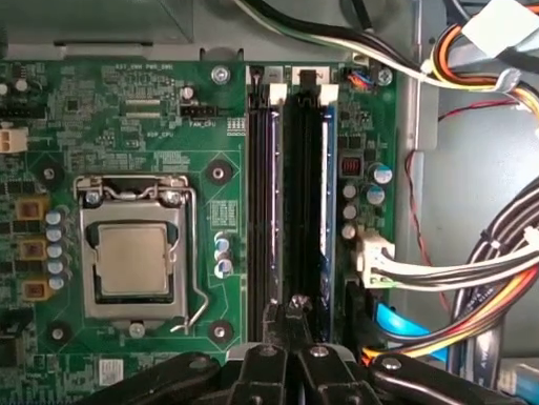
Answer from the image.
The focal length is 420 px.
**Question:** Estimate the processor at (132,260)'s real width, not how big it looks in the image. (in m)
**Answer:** 0.033m

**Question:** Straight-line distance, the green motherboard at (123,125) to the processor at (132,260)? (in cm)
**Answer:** 6.0cm

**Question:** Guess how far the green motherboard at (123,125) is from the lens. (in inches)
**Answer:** 7.3in

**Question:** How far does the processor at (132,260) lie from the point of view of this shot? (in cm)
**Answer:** 18.5cm

